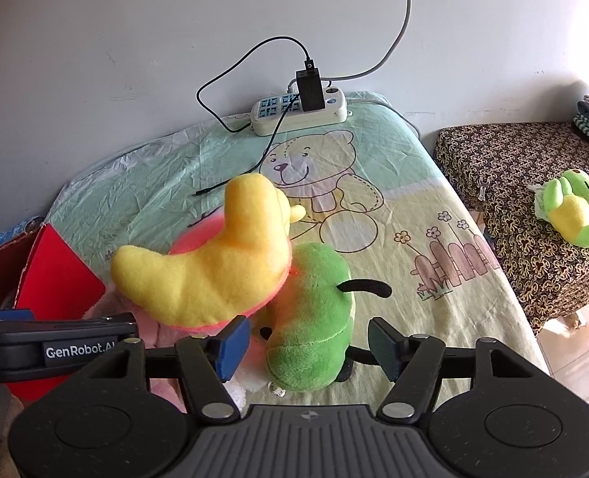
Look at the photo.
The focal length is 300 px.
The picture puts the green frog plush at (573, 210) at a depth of 36.3 centimetres.
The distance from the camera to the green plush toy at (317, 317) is 19.6 centimetres.
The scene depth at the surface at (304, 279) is 22.0 centimetres.
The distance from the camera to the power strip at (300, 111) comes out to 48.0 centimetres.
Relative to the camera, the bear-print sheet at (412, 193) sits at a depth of 35.6 centimetres.
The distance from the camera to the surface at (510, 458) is 3.4 centimetres.
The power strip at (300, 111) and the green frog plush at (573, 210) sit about 50.3 centimetres from each other.
